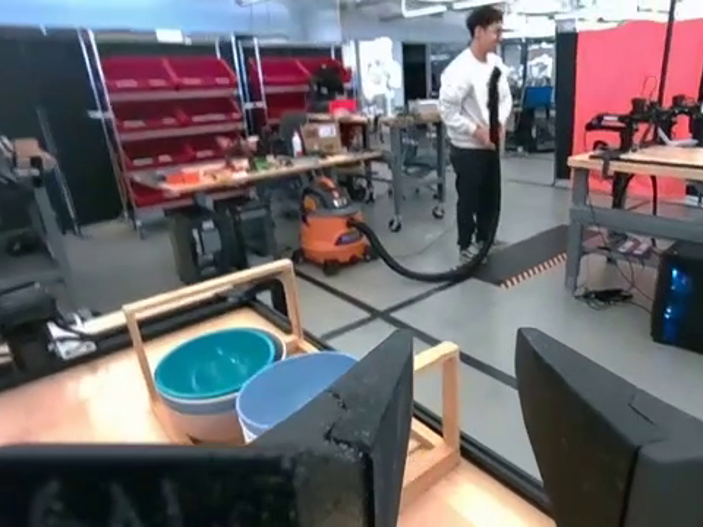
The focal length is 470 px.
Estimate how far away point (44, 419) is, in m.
0.685
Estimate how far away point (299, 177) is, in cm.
356.6
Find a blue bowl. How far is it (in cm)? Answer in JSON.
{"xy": [207, 366], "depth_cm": 67.2}
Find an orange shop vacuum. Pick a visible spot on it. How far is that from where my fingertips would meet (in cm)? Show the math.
Where the fingertips would meet: at (462, 347), depth ≈ 10.9 cm
Orange shop vacuum: at (334, 243), depth ≈ 332.3 cm
Ahead = object depth − fingertip depth = 332.3 − 10.9 = 321.4 cm
Right of the fingertips ≈ -58.8 cm
Down from the fingertips ≈ -18.3 cm
Distance = √(ahead² + right² + down²) = √(321.4² + (-58.8)² + (-18.3)²) = 327.2 cm
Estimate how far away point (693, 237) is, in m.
2.256
